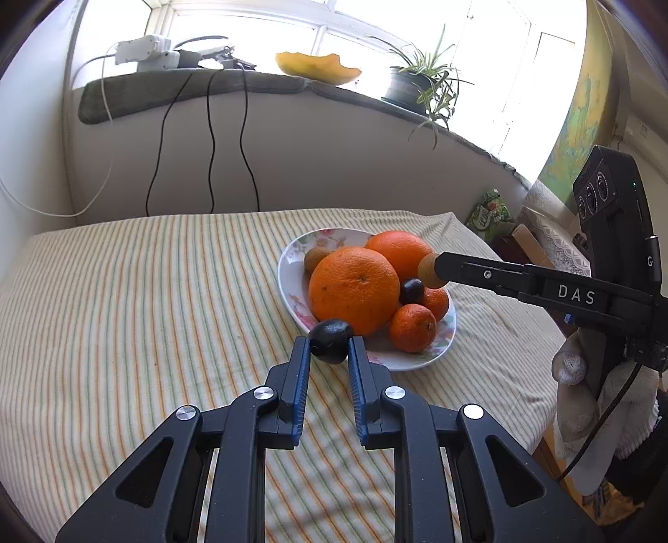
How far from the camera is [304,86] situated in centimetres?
36.5

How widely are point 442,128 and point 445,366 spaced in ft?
1.988

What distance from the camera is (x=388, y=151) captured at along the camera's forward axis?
54.2 cm

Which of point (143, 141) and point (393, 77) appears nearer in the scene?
point (143, 141)

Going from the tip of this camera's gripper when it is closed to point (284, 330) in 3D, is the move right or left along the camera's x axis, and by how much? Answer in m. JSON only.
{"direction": "left", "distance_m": 0.037}

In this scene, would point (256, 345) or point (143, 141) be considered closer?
point (256, 345)

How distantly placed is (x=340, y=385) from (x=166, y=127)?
45.1 centimetres

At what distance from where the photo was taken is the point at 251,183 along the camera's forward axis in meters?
0.468

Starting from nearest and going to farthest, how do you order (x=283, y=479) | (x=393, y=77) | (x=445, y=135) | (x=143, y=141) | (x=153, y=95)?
1. (x=283, y=479)
2. (x=153, y=95)
3. (x=143, y=141)
4. (x=393, y=77)
5. (x=445, y=135)

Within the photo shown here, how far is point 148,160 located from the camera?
0.326 m

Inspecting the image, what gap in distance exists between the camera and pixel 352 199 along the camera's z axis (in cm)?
60.1

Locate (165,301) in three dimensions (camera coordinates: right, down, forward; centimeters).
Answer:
(-14.5, 2.1, 19.3)

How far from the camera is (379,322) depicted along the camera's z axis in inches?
7.52

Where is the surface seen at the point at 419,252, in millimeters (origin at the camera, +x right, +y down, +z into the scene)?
(85, -24, 230)

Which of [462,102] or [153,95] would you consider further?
[462,102]

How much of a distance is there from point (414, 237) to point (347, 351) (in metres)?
0.160

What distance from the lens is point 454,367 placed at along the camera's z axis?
0.221m

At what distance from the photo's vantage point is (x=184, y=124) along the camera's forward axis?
0.319m

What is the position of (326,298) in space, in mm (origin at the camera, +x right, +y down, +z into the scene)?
(-2, 15, 191)

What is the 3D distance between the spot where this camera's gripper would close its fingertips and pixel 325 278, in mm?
72

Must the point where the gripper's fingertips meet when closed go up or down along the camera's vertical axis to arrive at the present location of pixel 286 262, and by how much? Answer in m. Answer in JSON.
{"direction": "up", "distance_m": 0.049}

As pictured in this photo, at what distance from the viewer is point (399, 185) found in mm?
626

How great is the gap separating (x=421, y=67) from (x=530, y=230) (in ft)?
3.232

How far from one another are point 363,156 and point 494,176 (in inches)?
23.05

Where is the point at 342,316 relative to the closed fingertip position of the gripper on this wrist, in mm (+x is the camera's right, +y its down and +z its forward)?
(10, -7, 55)

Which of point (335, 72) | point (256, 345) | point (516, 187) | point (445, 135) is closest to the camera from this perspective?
point (256, 345)

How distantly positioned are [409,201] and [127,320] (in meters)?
0.701
